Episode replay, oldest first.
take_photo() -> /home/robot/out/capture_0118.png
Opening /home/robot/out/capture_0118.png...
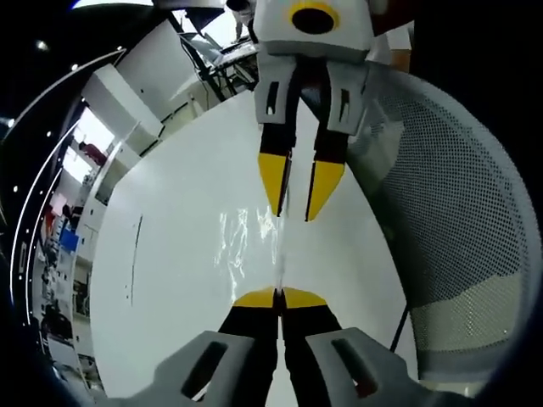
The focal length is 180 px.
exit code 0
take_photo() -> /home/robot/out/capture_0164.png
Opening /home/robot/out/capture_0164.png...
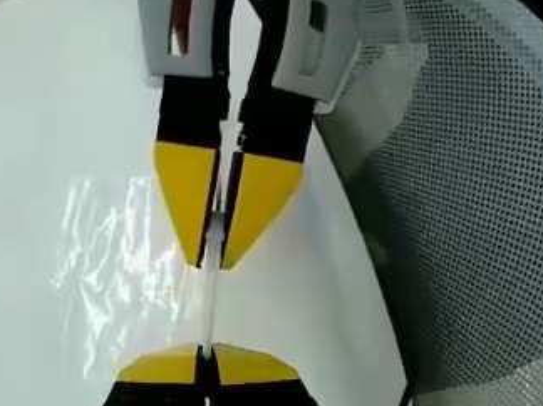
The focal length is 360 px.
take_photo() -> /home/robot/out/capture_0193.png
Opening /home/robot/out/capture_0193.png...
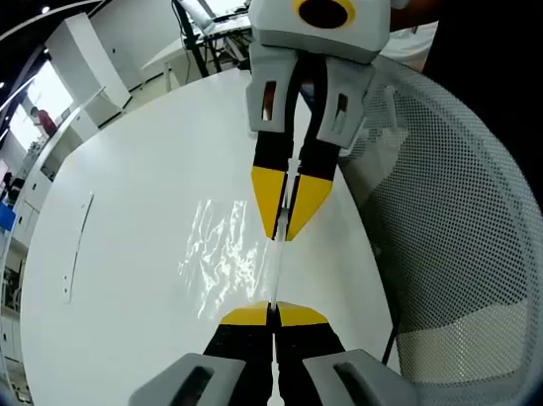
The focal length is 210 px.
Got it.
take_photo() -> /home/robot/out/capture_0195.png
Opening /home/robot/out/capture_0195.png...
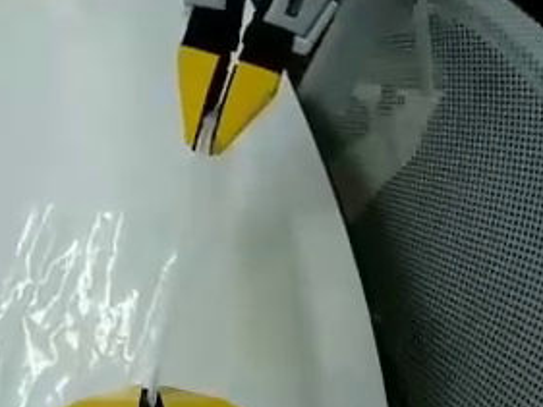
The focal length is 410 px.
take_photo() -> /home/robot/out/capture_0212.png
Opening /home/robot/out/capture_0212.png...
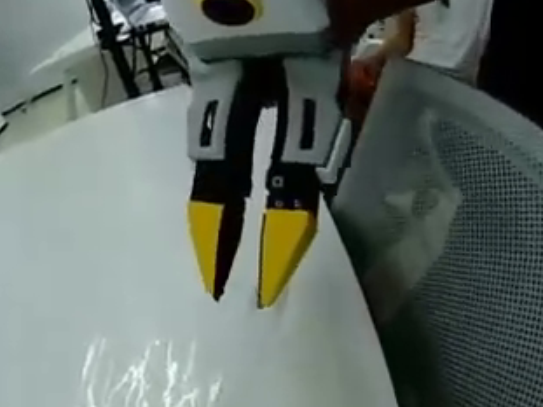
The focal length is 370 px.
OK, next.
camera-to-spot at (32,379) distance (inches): 10.1
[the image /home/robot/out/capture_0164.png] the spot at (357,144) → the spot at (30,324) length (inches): 12.2
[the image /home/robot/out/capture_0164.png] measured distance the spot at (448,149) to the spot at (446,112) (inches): 1.0
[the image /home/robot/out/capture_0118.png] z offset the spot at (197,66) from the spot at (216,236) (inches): 13.0
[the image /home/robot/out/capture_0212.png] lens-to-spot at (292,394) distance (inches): 9.3
